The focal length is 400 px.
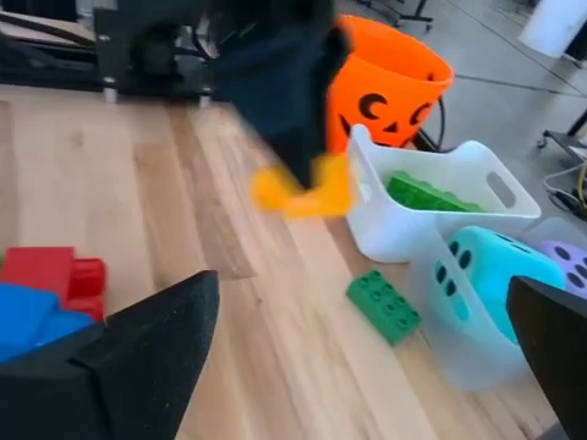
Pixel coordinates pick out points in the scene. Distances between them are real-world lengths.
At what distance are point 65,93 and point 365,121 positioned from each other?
339 millimetres

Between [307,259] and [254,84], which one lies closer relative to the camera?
[254,84]

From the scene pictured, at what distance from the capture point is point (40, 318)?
0.718 ft

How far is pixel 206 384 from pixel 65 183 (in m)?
0.224

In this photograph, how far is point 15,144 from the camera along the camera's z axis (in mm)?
389

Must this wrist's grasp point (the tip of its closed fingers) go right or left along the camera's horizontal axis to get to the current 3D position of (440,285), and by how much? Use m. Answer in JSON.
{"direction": "right", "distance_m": 0.105}

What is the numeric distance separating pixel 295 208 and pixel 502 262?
7.01 inches

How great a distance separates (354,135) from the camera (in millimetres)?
416

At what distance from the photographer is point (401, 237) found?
0.370 m

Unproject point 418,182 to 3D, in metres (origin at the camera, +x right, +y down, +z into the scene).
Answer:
(0.150, -0.045, 0.466)

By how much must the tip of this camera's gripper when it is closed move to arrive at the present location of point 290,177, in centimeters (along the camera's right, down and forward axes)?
(-2.1, -4.1, 10.7)

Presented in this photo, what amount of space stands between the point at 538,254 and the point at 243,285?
0.824 ft

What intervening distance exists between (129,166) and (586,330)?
40.7cm

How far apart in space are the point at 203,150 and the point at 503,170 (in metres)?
0.351

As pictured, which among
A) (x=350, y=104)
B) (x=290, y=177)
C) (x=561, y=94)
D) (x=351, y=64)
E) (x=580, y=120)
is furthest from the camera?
(x=561, y=94)

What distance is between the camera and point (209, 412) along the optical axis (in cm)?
26.2

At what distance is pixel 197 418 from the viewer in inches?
10.14

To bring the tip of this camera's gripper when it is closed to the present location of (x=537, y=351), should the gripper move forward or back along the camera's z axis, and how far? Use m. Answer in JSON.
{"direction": "back", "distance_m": 0.019}

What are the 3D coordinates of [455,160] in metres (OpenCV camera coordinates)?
(0.205, -0.075, 0.487)

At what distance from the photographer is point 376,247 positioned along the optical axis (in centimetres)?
38.9

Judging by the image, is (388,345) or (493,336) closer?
(493,336)

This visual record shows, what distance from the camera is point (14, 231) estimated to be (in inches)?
12.69

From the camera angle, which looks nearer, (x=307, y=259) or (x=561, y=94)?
(x=307, y=259)

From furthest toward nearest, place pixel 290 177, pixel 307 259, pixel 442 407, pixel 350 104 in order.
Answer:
pixel 350 104 > pixel 307 259 > pixel 442 407 > pixel 290 177

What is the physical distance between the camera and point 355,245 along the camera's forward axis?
1.356 feet

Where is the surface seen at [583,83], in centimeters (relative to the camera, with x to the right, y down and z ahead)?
(369.2, -173.9, 472.3)

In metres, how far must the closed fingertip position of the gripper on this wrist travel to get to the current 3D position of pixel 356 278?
0.250
